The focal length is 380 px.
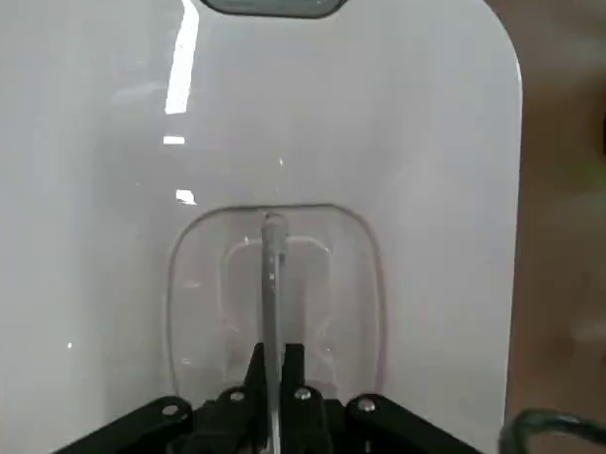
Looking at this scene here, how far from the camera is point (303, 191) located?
0.153 m

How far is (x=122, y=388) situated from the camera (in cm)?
15.1

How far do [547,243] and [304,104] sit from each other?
1.835 feet

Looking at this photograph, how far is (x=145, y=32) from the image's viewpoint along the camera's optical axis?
133 millimetres

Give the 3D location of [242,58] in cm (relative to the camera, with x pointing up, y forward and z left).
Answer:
(6.2, 14.0, 2.2)

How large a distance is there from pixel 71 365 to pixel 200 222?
2.79 inches

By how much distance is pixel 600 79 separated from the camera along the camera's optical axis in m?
0.521

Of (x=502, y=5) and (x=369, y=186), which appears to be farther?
(x=502, y=5)

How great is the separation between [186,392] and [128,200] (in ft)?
0.268

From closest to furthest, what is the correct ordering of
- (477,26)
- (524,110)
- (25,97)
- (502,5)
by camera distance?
(25,97) < (477,26) < (502,5) < (524,110)

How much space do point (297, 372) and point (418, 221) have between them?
0.081 meters

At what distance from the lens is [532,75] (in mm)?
498

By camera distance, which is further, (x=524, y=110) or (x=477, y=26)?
(x=524, y=110)

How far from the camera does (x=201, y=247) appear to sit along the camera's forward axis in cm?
15.2

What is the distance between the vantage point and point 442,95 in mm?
158

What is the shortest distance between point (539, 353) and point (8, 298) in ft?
2.306

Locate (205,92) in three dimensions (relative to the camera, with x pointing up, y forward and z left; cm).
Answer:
(5.0, 14.0, 3.6)

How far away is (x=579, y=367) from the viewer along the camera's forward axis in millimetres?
637

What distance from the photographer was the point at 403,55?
15.1 centimetres

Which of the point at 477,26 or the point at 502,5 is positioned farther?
the point at 502,5

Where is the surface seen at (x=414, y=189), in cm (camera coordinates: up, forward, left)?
(1.6, 16.1, -4.7)

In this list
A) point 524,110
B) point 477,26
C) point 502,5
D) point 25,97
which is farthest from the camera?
point 524,110

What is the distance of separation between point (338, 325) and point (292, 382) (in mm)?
51
